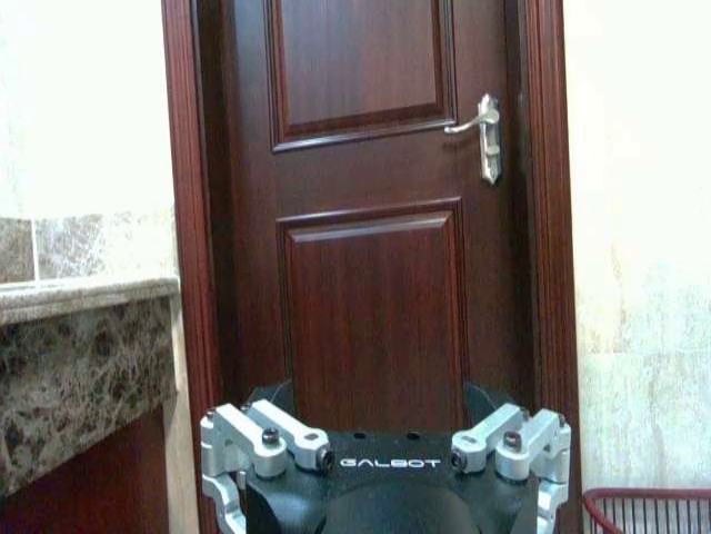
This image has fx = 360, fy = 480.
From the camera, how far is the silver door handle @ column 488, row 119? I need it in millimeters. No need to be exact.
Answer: 803 mm.
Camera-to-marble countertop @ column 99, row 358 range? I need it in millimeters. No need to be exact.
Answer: 640 mm.
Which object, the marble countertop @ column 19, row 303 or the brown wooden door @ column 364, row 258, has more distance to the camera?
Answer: The brown wooden door.
